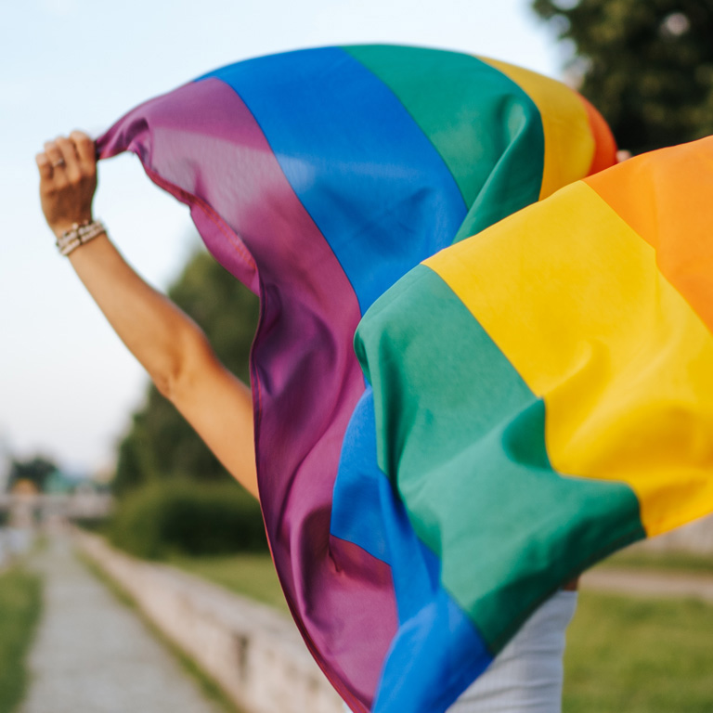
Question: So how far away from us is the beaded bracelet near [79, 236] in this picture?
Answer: approx. 5.3 ft

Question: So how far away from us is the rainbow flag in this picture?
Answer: approx. 4.9 ft

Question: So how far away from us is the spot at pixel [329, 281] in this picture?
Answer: approx. 4.8 ft

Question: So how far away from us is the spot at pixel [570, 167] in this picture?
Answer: approx. 4.6 ft

